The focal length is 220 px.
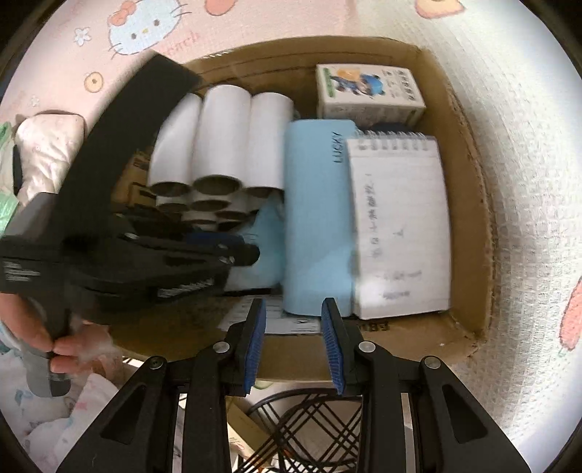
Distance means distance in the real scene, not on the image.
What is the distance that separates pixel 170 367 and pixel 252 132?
187 mm

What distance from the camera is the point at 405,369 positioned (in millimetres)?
66

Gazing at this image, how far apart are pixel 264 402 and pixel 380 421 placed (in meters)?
1.214

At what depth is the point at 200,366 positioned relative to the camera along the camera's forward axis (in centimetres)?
6.6

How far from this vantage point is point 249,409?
981mm

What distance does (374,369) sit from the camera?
0.212ft

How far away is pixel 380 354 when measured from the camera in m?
0.072

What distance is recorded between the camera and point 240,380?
0.219 ft

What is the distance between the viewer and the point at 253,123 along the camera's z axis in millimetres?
181

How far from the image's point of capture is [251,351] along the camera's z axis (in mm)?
81

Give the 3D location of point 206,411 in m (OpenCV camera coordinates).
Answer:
(-0.025, 0.049, 0.049)

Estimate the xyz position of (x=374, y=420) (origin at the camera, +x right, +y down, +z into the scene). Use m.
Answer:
(0.023, 0.049, 0.045)

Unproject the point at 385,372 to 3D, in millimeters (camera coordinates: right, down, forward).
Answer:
(32, 43, 62)

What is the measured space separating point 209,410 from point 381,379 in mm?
55

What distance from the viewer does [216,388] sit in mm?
58
